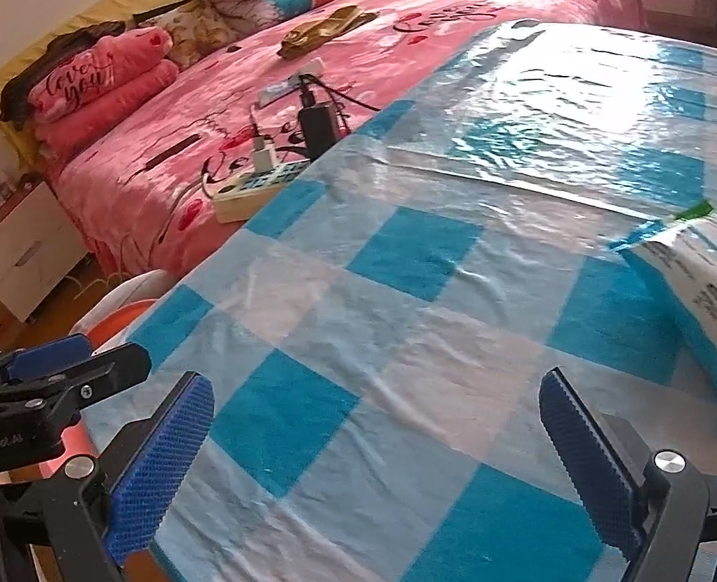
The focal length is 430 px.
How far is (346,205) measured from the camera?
0.269m

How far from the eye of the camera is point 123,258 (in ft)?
2.806

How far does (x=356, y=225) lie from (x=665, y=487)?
0.217 metres

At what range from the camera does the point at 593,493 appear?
0.247ft

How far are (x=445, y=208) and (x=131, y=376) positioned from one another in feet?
0.613

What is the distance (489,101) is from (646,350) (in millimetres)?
241

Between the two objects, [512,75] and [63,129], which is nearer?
[512,75]

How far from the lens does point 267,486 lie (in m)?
0.162

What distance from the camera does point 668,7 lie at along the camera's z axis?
1.554 m

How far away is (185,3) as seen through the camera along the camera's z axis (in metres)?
1.692

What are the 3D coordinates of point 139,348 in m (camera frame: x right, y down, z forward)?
(-0.097, 0.027, 0.173)

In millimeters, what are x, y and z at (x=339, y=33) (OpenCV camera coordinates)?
(-63, -724, 1062)

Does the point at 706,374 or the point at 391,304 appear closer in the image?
the point at 706,374

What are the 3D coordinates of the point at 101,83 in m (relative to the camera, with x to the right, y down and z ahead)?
(-1.009, -0.770, 1.302)

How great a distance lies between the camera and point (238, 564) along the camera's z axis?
14.1cm

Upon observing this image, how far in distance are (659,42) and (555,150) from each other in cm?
26.1

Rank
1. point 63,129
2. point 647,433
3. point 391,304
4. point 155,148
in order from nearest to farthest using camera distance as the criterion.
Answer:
point 647,433 < point 391,304 < point 155,148 < point 63,129

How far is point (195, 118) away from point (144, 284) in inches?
25.58

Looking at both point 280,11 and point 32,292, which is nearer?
point 32,292

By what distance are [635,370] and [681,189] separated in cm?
12.5

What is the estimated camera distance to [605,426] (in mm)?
79

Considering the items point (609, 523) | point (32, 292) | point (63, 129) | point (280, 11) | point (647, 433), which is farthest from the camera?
point (280, 11)

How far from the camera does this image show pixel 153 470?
0.263 ft
